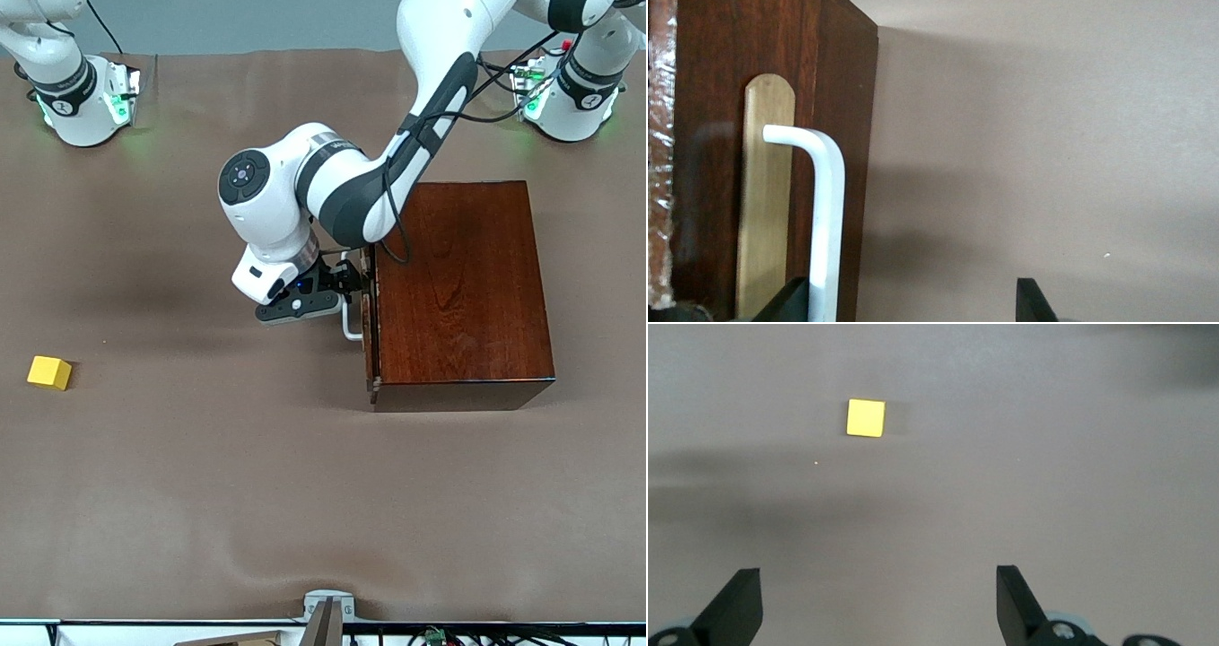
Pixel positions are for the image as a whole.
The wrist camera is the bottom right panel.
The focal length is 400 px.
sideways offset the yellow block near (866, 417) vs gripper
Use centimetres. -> Left: 3.9 cm.
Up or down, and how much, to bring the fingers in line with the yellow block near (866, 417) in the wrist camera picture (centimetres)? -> Up: 2.9 cm.
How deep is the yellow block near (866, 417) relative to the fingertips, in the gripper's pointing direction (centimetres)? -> ~38.8 cm.
